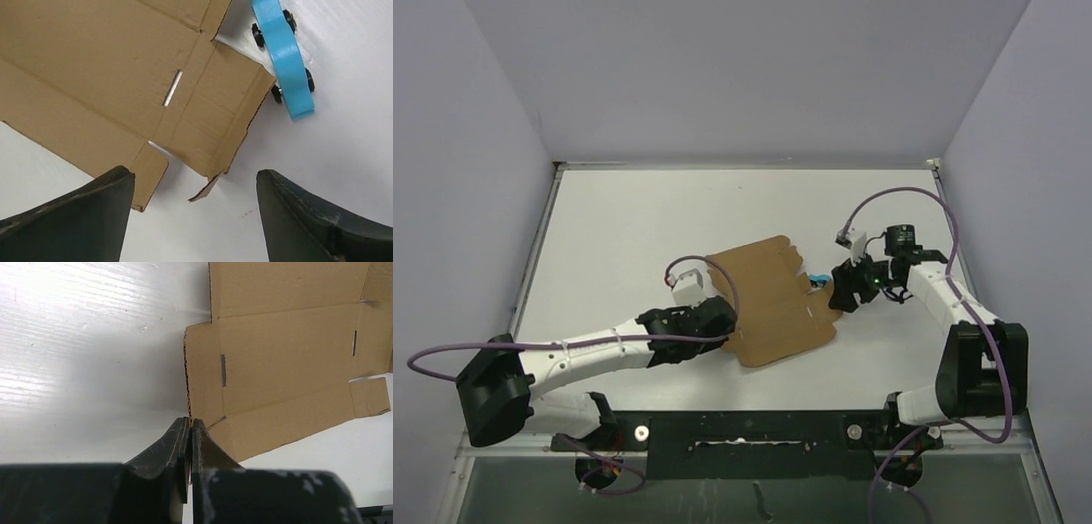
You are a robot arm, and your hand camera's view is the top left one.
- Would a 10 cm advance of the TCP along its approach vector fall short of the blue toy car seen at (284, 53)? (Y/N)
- N
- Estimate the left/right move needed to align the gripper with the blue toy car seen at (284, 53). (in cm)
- Estimate: 4.9 cm right.
